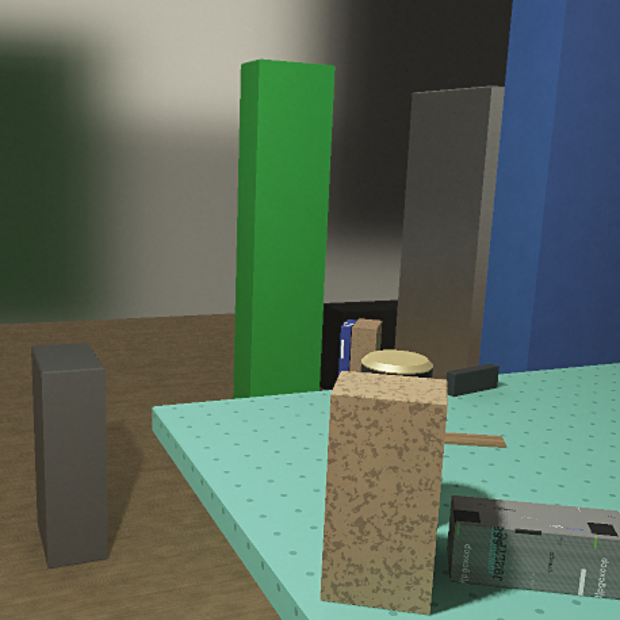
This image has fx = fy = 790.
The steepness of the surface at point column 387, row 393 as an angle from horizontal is 2°.
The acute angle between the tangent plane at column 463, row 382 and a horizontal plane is 90°.
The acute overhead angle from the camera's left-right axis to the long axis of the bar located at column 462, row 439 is 4°.
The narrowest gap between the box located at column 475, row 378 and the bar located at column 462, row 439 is 13 centimetres.
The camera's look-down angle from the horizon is 12°.
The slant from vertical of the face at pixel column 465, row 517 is 88°.
